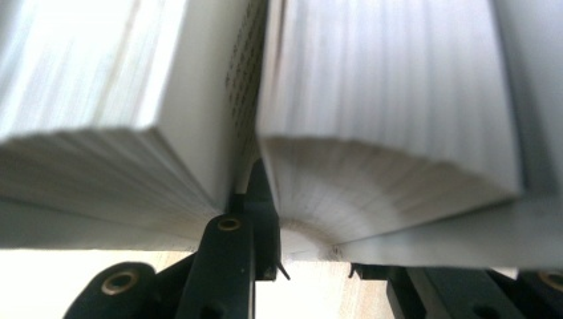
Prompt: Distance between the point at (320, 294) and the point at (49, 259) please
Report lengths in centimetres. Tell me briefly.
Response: About 26.0 cm apart.

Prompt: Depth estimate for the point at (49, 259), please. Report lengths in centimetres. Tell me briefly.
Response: Looks like 27.5 cm.

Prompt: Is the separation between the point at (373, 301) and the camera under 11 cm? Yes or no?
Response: No

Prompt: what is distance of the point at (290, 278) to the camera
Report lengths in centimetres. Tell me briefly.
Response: Approximately 21.1 cm.

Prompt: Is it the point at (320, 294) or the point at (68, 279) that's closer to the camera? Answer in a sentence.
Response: It looks like the point at (320, 294) is nearer.

